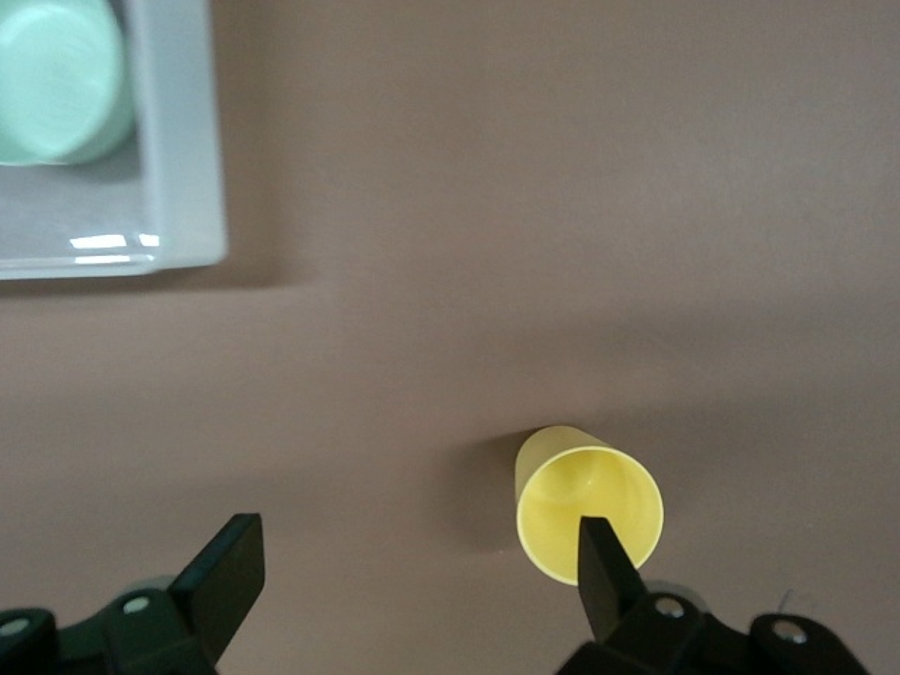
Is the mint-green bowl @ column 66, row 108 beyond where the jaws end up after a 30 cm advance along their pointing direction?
No.
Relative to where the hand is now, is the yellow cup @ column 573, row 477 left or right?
right
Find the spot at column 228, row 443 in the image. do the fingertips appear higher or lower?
Lower.
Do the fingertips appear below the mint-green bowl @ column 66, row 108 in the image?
Yes.
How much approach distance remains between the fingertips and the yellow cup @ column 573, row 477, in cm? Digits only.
19.5
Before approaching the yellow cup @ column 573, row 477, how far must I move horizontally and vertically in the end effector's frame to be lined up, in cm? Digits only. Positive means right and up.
(8.9, -4.4)
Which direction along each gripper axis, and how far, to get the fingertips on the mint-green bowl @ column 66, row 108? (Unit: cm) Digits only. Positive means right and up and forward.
(-22.7, 19.0, 18.3)
